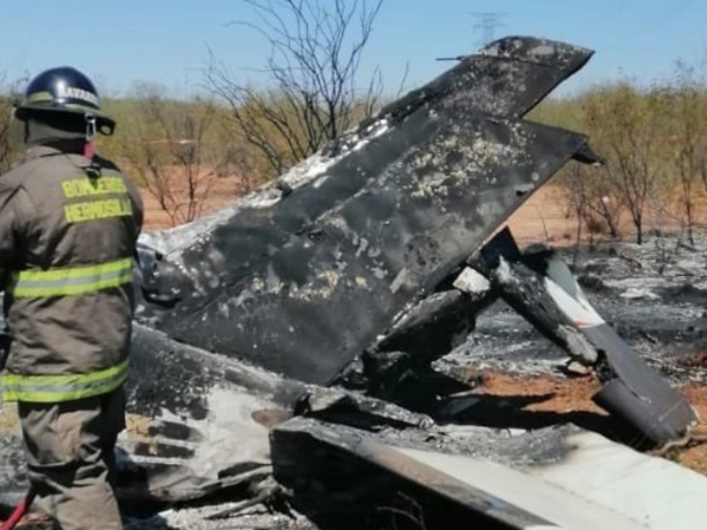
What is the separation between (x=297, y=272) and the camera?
5127mm

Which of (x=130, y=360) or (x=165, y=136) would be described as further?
(x=165, y=136)

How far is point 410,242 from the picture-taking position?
17.2 feet

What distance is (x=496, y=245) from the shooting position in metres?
5.71

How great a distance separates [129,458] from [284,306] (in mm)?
1111

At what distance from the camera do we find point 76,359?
139 inches

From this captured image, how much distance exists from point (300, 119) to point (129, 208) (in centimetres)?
962

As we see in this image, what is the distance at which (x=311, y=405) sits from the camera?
435 centimetres

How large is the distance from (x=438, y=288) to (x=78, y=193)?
107 inches

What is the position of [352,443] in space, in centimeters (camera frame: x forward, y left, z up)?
(379, 1, -64)

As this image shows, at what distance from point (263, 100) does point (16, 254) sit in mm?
11620

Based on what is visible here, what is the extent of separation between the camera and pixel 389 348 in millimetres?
6129

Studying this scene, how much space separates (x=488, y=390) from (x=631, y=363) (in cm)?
193

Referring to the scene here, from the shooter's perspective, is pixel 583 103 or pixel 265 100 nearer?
pixel 265 100

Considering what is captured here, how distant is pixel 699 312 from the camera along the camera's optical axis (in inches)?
376

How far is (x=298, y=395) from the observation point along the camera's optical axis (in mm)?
4406

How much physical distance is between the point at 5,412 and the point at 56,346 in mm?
1094

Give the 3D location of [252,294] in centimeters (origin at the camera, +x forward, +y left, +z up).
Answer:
(503, 48, -14)

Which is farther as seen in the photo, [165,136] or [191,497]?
[165,136]

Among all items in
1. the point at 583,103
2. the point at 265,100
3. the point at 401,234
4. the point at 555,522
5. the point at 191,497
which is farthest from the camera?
the point at 583,103

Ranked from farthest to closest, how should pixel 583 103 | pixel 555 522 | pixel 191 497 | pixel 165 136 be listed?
pixel 165 136, pixel 583 103, pixel 191 497, pixel 555 522

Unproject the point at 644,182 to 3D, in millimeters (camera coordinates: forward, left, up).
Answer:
(16370, -4509, 1285)

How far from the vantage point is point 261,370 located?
4582mm
